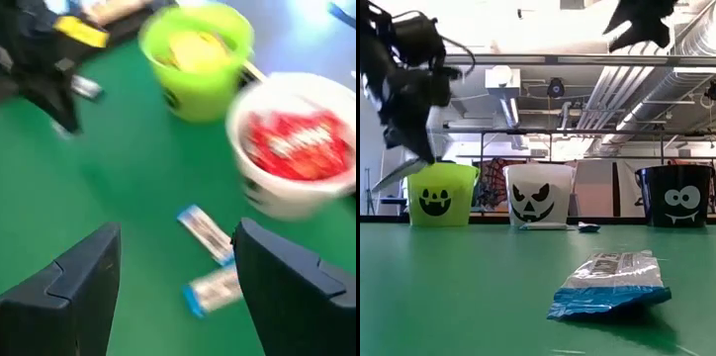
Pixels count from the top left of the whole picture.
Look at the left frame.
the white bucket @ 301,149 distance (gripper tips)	271mm
